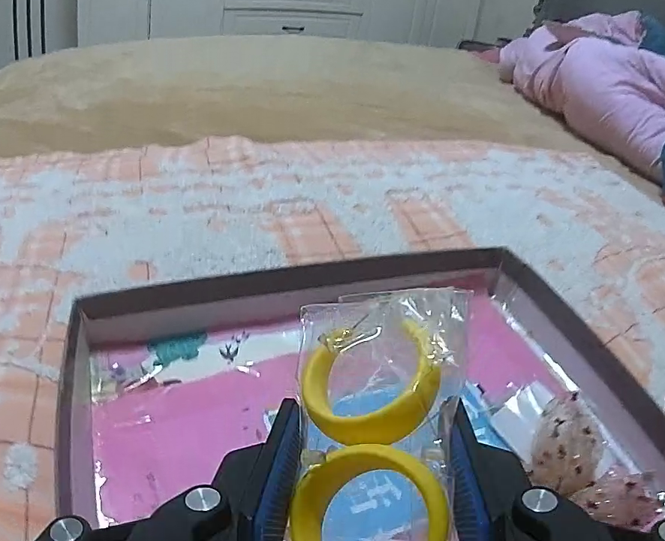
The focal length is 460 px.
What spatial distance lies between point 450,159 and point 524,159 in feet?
0.470

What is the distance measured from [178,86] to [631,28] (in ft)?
4.959

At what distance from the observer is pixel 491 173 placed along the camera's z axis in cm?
55.7

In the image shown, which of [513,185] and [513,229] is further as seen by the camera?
[513,185]

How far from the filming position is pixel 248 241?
36.5 cm

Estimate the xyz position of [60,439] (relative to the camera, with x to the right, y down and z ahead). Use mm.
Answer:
(-121, 71, 167)

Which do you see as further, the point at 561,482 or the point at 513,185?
the point at 513,185

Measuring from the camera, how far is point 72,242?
0.339 meters

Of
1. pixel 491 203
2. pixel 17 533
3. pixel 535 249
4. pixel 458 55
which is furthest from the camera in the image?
pixel 458 55

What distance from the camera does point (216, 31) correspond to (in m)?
2.220

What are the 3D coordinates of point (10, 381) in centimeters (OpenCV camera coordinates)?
(-19.3, 6.1, 22.0)

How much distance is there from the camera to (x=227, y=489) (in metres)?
0.083

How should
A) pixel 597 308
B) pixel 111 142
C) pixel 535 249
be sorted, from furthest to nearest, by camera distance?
pixel 111 142 → pixel 535 249 → pixel 597 308

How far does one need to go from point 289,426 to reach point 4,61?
11.062 feet

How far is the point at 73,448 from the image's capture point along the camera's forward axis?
6.96 inches

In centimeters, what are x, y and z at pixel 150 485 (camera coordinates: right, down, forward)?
(-8.8, 10.0, 19.1)

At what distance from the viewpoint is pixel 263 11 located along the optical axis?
223.0 centimetres

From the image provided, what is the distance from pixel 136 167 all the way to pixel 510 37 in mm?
2612

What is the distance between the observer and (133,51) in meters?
1.130

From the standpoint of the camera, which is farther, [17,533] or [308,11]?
[308,11]

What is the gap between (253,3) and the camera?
7.165 feet

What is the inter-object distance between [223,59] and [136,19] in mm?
1510

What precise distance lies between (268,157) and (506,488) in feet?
1.492
